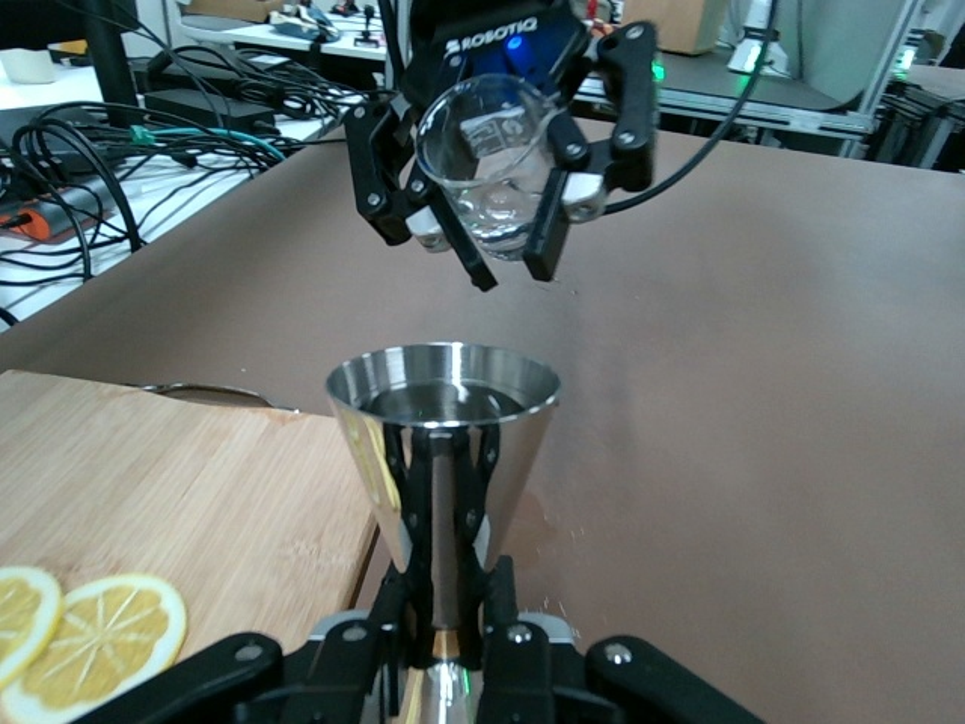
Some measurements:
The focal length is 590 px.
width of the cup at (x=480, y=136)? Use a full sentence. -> From the image, the width of the cup at (x=480, y=136) is estimated at 5.4 centimetres.
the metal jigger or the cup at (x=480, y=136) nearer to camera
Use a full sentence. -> Checking the metal jigger against the cup at (x=480, y=136), the one with less depth is the metal jigger.
